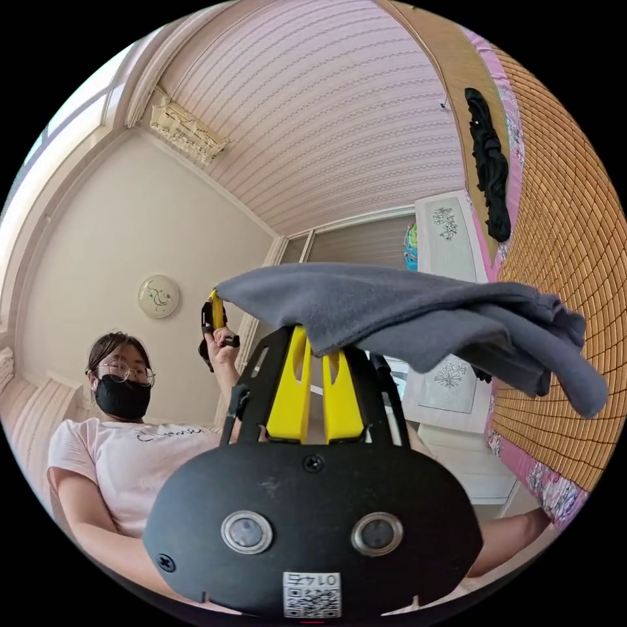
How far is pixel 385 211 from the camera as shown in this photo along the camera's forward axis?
4.856 feet

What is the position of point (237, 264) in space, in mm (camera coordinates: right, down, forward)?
(-930, -662, 2042)

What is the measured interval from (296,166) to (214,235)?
3.792ft

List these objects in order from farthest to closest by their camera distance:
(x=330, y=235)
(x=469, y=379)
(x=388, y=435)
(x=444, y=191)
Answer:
(x=330, y=235)
(x=444, y=191)
(x=469, y=379)
(x=388, y=435)

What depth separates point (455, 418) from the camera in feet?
2.17

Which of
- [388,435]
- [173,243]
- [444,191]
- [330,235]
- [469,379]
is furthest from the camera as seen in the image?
[330,235]

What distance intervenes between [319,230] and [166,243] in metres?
1.70

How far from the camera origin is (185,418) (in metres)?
1.58

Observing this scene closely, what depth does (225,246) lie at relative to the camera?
189.4cm

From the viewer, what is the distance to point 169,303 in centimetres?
146.7

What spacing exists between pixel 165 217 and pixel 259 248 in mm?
1230

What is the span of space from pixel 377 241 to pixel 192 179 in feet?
6.99

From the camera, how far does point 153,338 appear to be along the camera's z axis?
1.36m

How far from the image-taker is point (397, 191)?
4.080ft

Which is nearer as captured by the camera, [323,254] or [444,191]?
[444,191]

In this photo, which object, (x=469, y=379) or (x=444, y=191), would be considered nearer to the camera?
(x=469, y=379)

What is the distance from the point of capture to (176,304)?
1.53 meters

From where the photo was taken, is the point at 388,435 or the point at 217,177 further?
the point at 217,177

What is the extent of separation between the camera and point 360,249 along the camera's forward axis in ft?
5.44

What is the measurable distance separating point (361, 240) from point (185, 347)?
82.94 inches

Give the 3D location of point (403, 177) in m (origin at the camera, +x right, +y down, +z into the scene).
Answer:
(0.714, -1.133, 1.090)

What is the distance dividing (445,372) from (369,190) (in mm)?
1535

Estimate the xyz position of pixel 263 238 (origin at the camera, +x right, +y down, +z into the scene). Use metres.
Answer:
(-0.690, -1.097, 2.288)
